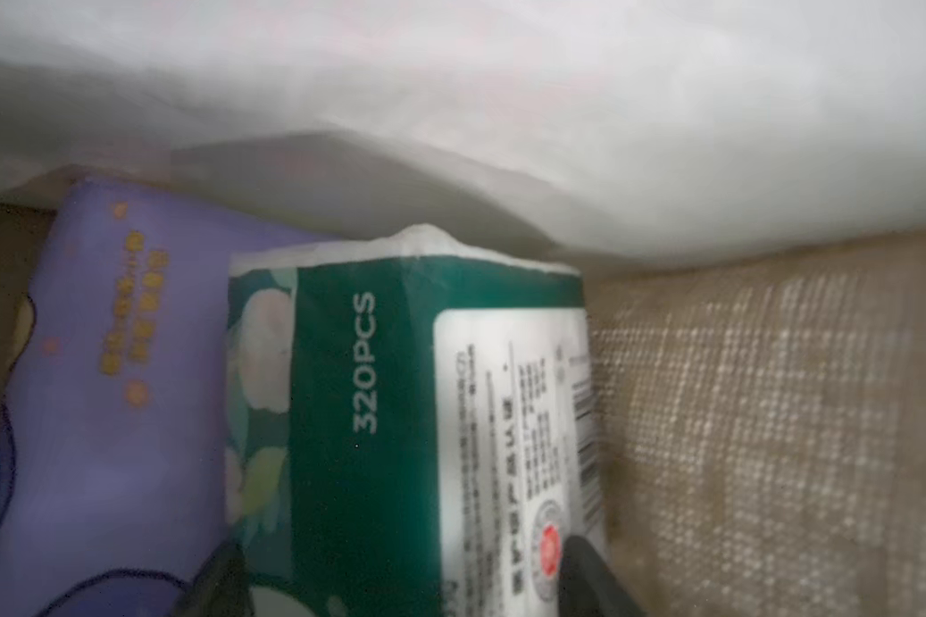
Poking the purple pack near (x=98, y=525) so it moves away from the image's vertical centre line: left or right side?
Right
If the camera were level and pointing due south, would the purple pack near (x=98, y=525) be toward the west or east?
East
